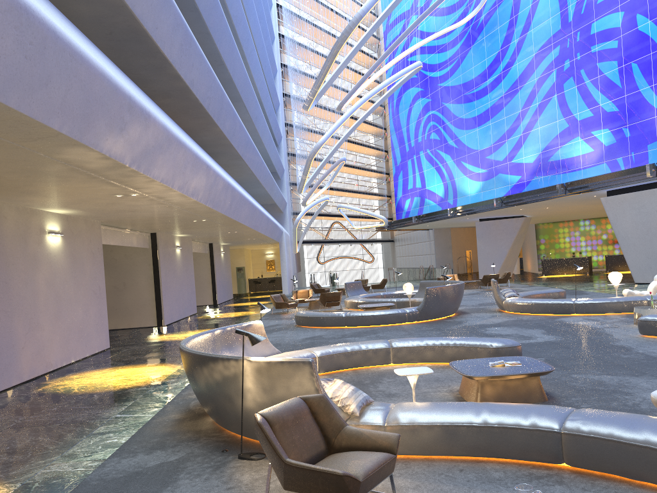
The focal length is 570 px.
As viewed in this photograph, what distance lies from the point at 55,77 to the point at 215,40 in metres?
12.2

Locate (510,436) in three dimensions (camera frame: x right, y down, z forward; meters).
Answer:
(1.59, 1.48, 4.96)

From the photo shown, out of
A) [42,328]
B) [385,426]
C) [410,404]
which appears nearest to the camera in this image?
[385,426]

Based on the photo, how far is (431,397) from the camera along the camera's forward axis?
7.54 metres

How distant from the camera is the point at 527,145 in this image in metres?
30.5

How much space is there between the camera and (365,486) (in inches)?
158

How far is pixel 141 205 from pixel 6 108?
25.1 ft

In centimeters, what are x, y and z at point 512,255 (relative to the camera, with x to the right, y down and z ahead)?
(1229, -72, 3789)

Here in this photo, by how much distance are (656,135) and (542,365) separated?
65.6 feet

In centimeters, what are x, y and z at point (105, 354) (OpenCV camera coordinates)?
(-557, 221, 1419)

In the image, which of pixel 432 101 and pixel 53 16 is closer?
pixel 53 16

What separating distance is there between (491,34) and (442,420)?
32.4 meters

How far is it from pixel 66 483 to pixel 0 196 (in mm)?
6491

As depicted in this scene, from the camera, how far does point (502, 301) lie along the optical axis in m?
17.2

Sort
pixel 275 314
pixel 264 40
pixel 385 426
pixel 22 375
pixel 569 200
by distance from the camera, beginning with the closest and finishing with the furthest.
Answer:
pixel 385 426 < pixel 22 375 < pixel 275 314 < pixel 569 200 < pixel 264 40

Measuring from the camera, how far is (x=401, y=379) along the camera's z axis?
882 centimetres

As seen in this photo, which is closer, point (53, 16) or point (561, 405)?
point (53, 16)

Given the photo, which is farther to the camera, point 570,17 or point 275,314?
point 570,17

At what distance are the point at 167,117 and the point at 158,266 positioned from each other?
11.1 meters

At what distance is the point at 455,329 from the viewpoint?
14.1 m

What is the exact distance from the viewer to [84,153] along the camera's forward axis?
7.04 meters

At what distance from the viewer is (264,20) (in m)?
34.6

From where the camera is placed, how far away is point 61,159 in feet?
24.0
